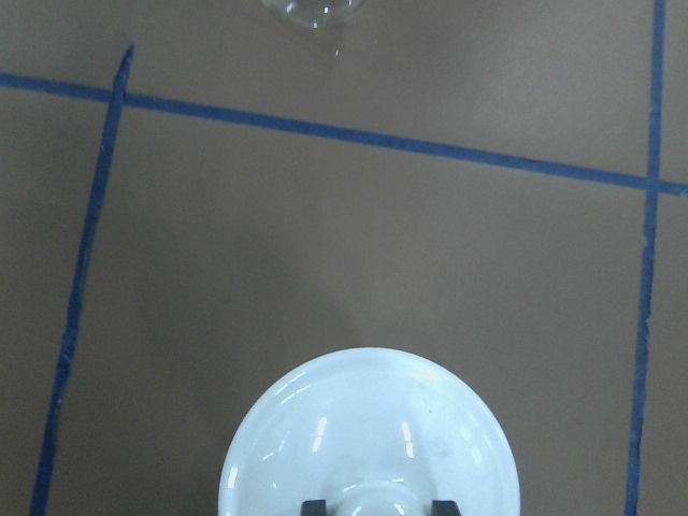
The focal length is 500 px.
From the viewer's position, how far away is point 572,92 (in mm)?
422

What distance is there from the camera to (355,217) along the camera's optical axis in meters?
0.399

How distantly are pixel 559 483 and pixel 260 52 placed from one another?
0.411 m

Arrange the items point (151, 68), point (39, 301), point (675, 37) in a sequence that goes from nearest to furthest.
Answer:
1. point (39, 301)
2. point (151, 68)
3. point (675, 37)

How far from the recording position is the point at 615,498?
0.376 metres

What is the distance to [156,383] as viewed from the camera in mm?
369

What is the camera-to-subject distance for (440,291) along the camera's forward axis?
39.5cm

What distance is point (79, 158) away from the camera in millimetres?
388

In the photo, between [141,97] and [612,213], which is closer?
[141,97]

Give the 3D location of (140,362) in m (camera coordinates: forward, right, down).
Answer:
(0.370, -0.151, 0.075)

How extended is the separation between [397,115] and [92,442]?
340 mm

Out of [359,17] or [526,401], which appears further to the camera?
[359,17]

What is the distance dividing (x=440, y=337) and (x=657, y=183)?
0.224 metres

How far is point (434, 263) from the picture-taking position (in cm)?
39.9

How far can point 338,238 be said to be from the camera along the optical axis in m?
0.396

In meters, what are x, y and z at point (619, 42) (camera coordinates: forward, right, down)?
(0.428, 0.237, -0.188)

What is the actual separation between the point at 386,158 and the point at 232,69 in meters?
0.145

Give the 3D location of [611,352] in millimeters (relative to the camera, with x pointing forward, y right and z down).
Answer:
(396, 211, 72)

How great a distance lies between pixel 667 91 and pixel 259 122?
343 mm

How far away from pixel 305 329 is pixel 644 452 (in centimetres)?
27.8

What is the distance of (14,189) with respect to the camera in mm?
381

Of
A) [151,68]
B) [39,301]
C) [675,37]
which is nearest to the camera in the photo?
[39,301]

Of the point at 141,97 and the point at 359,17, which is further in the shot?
the point at 359,17
